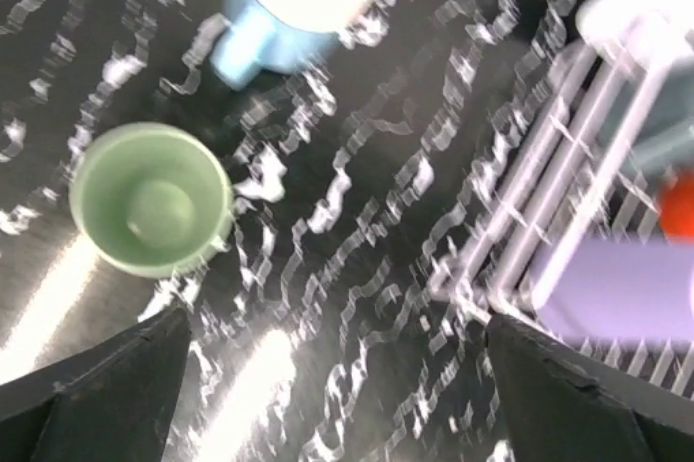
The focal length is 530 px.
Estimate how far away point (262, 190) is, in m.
0.401
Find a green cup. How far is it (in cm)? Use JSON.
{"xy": [149, 195], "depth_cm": 37.4}
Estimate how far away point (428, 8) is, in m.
0.446
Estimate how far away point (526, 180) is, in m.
0.472
